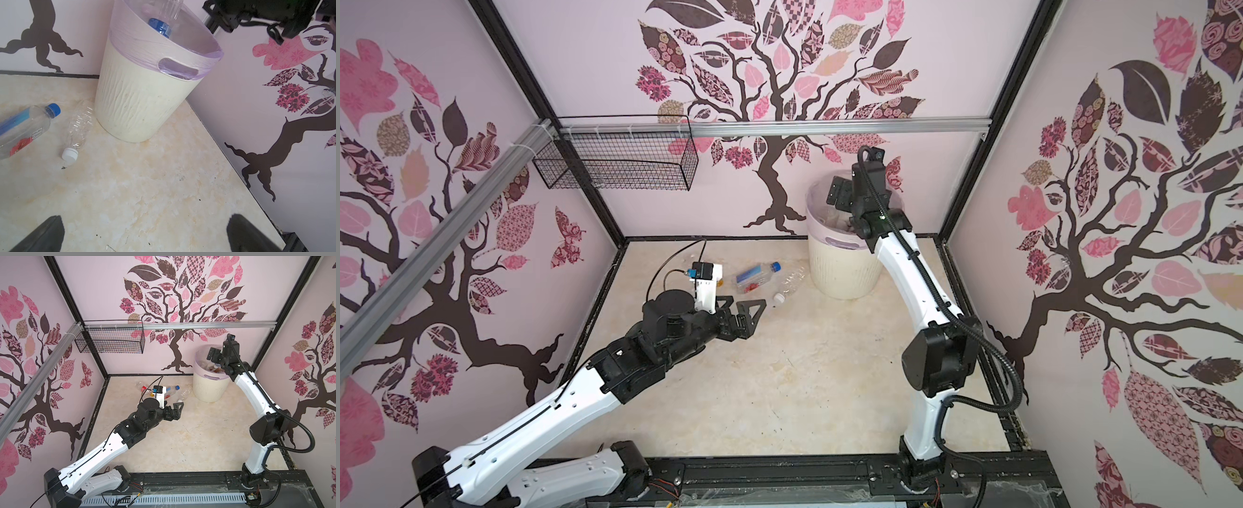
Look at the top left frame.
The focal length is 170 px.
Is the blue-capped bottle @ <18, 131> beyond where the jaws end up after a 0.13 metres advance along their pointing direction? yes
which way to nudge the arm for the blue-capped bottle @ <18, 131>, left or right Going by the photo, left.
